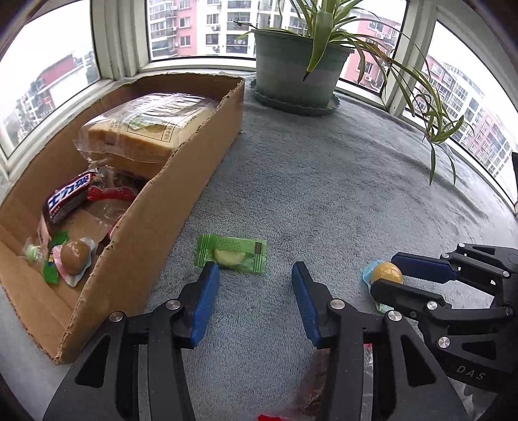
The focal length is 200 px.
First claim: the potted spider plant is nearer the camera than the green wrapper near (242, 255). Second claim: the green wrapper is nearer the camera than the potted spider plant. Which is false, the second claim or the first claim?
The first claim.
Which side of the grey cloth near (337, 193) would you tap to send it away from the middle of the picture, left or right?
Left.
